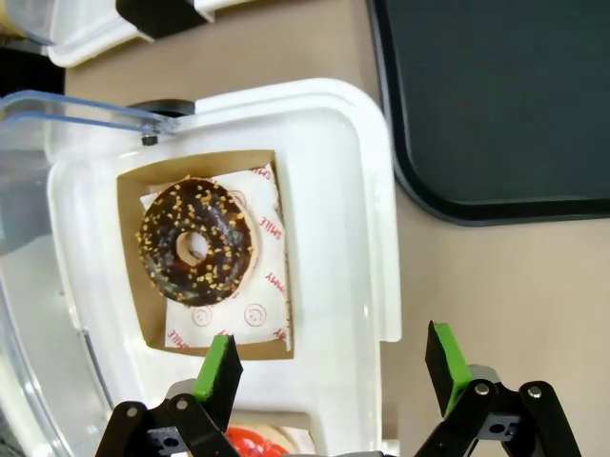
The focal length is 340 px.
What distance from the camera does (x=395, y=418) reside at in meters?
0.273

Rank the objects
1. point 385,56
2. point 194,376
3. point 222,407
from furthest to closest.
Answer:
point 194,376 → point 385,56 → point 222,407

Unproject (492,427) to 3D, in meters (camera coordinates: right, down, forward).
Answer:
(0.056, 0.057, 0.087)

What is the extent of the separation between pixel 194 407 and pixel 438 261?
0.659ft

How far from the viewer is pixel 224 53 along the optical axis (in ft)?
0.775

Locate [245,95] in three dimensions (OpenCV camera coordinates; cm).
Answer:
(-4.5, -10.1, 21.4)

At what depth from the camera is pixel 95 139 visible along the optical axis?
232mm

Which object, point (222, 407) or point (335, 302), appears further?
point (335, 302)

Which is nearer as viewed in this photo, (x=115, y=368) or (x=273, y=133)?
(x=273, y=133)

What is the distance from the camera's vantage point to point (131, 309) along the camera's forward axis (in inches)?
11.40

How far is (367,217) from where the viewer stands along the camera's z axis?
220 mm

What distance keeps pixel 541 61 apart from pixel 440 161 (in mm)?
121

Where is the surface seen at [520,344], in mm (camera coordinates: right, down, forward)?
(172, 81, 240)

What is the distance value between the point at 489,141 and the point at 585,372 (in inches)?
9.16

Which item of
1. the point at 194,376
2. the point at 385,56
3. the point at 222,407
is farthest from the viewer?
the point at 194,376

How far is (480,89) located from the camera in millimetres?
208

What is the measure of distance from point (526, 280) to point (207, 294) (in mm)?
239

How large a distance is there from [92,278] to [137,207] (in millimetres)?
107

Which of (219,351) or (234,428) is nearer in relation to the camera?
(219,351)

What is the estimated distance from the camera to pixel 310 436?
0.879 ft

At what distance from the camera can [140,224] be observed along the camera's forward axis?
25.3 cm

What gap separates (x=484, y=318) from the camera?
0.795ft

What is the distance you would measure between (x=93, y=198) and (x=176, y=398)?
26.0 cm
